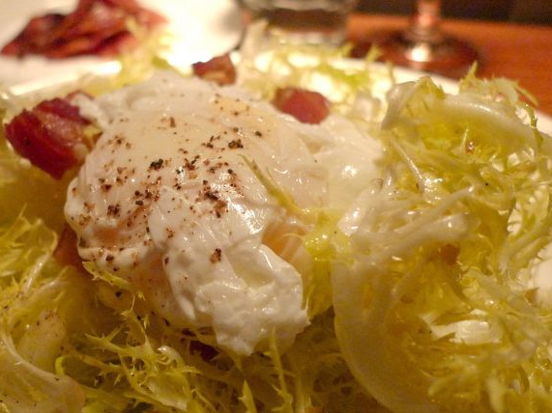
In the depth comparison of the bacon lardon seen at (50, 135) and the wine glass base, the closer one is the bacon lardon.
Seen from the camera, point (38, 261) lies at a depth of 294 millimeters.
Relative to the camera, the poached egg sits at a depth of 272 millimeters.
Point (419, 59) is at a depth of 485 millimeters.
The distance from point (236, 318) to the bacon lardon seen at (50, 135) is 86 millimeters.
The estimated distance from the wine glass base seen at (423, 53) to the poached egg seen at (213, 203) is 252 millimeters.
